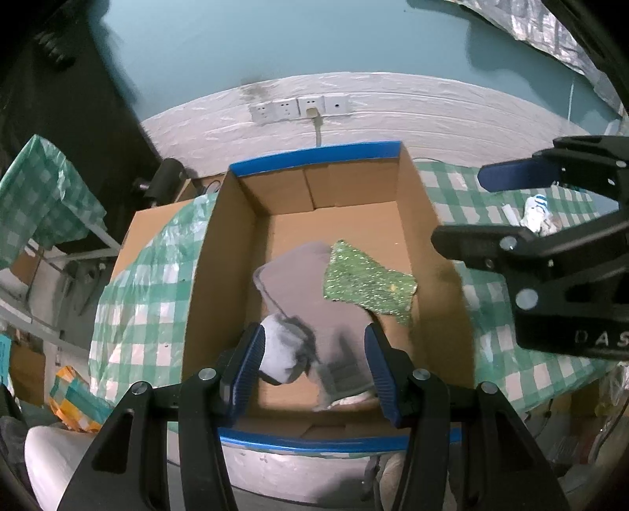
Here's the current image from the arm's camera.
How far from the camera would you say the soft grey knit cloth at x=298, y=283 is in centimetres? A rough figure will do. Approximately 28 centimeters.
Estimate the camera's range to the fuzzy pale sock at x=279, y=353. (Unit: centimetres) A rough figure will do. Approximately 19 centimeters.
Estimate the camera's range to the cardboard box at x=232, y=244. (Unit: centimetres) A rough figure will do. Approximately 28 centimeters.
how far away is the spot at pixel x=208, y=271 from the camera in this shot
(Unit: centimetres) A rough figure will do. Approximately 23 centimeters.
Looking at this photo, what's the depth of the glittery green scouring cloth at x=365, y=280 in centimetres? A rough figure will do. Approximately 25 centimeters.
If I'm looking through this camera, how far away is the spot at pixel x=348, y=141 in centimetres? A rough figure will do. Approximately 80 centimeters.
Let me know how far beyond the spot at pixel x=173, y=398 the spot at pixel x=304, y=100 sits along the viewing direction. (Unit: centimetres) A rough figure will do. Approximately 59 centimeters.
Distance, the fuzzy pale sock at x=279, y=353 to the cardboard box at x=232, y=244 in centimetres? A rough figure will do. Approximately 15 centimeters.
